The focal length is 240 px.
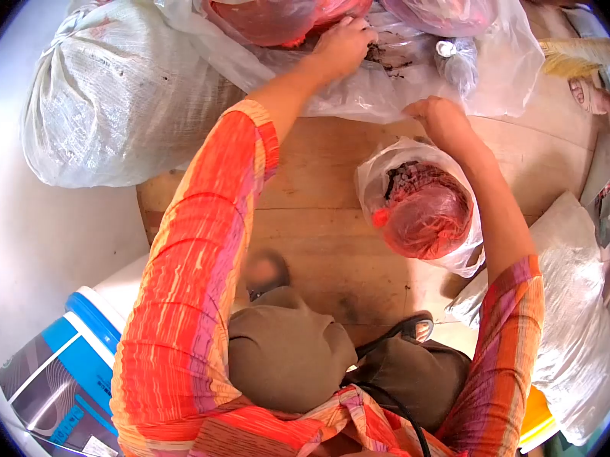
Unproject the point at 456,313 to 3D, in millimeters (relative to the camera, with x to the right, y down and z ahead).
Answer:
(361, 202, 445)

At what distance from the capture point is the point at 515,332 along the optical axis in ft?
0.49

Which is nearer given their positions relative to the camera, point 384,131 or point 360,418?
point 360,418

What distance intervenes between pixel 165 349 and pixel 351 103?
39.0 centimetres

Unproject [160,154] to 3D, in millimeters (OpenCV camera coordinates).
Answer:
(-195, -101, 261)

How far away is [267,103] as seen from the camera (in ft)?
0.85

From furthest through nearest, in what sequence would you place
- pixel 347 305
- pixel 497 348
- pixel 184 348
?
pixel 347 305 → pixel 497 348 → pixel 184 348

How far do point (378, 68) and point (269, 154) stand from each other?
0.30 meters

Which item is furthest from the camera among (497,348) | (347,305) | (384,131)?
(347,305)

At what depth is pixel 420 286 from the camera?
0.51 metres

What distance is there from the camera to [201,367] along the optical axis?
0.12 m

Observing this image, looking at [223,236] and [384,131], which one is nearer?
[223,236]

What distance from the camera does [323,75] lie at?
0.27m

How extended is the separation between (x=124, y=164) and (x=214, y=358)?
24.0 centimetres

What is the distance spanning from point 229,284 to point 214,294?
0.02 m

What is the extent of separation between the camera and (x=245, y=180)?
0.20 m

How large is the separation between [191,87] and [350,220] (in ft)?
1.29

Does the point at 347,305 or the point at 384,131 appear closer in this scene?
the point at 384,131

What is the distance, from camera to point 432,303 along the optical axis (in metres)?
0.52

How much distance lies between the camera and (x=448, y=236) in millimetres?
273

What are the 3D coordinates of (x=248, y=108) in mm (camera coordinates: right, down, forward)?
(-54, -116, 201)

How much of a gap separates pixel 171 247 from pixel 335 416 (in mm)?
213

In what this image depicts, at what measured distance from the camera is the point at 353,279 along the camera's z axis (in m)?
0.54
